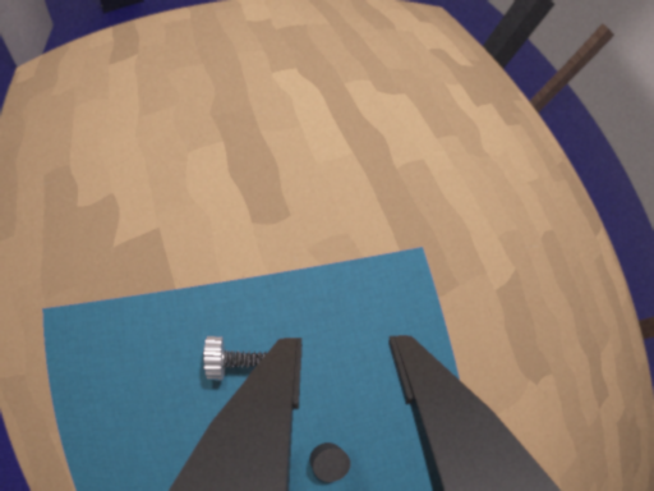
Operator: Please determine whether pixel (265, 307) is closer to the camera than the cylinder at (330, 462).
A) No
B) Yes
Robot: A
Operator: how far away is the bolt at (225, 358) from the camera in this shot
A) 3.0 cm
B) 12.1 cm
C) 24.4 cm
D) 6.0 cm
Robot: C
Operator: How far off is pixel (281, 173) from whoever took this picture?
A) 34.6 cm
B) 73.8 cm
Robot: A
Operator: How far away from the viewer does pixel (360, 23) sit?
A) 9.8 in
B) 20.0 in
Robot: B
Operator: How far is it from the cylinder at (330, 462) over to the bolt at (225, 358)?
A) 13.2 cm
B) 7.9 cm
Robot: A
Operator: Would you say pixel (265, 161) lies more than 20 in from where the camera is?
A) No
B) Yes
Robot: A
